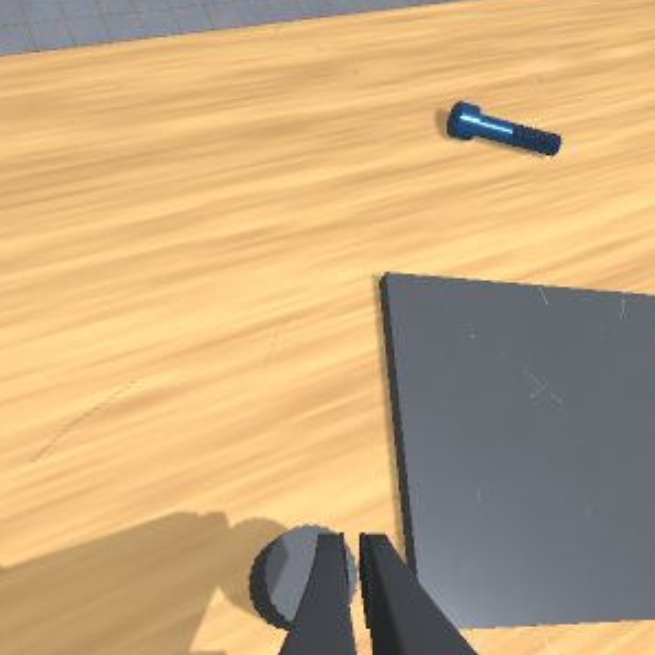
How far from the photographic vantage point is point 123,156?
20.3cm

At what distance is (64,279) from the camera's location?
7.21 inches

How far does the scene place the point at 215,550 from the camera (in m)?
0.167

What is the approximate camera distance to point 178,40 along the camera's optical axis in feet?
0.744

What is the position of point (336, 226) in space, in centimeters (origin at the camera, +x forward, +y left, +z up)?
(21.3, -0.2, 3.1)

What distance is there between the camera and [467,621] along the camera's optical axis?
0.170m

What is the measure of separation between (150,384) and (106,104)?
0.091 m

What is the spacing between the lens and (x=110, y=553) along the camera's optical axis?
0.161 meters

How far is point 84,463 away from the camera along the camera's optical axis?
6.56 inches

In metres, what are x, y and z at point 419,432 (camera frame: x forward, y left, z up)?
(0.186, -0.024, -0.027)

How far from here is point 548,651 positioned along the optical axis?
179 mm
